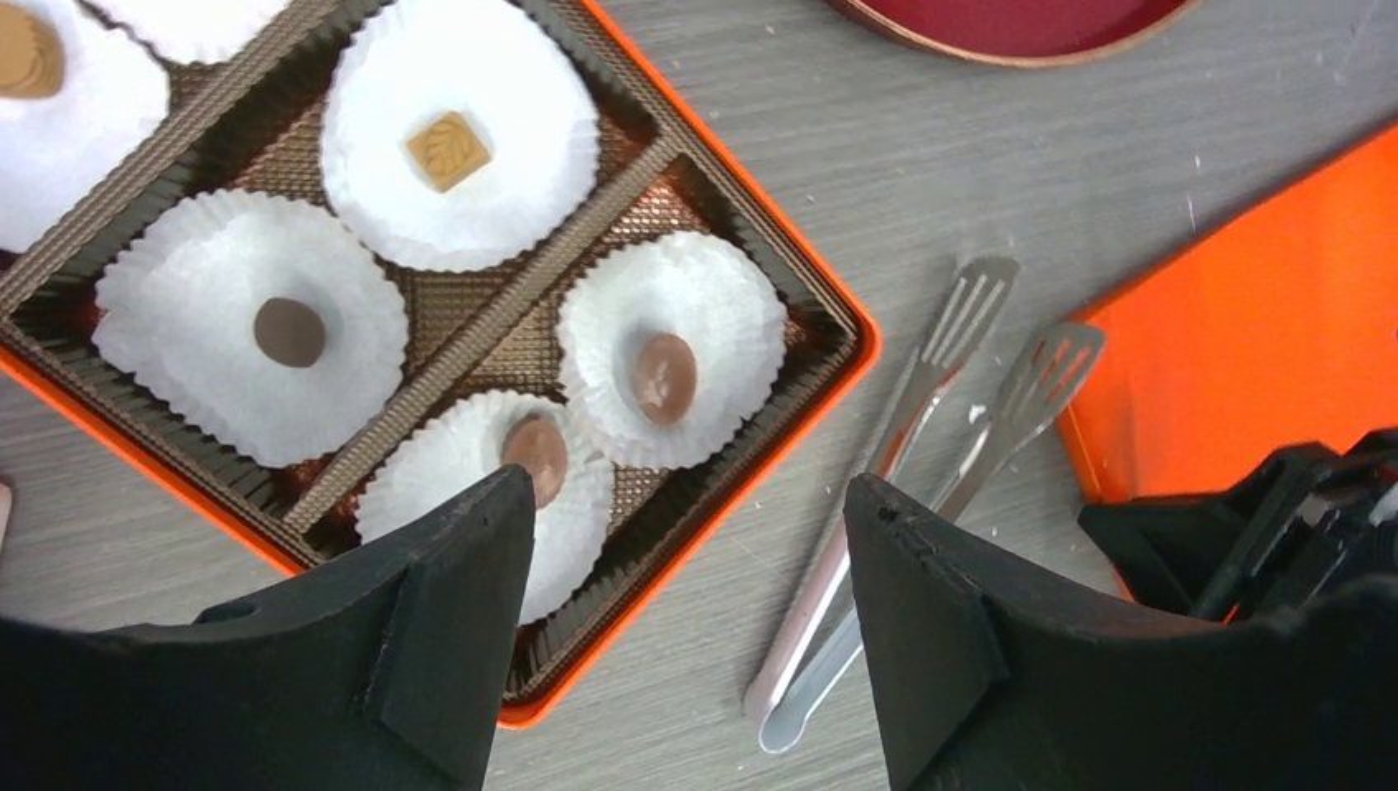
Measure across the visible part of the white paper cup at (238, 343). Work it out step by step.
Physical span ≈ 8.4 cm
Edge pixels: (184, 415), (334, 219)
Apparent span = √((334 − 184)² + (415 − 219)²) = 247 px
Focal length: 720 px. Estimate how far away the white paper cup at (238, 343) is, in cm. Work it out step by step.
Distance from the camera = focal length × physical span / apparent span = 720 × 8.4 / 247 = 24.5 cm
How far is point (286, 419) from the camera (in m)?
0.26
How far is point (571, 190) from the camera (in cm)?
26.5
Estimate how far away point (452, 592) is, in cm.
9.9
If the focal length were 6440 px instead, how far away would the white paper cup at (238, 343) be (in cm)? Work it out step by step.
Distance from the camera = focal length × physical span / apparent span = 6440 × 8.4 / 247 = 219.0 cm
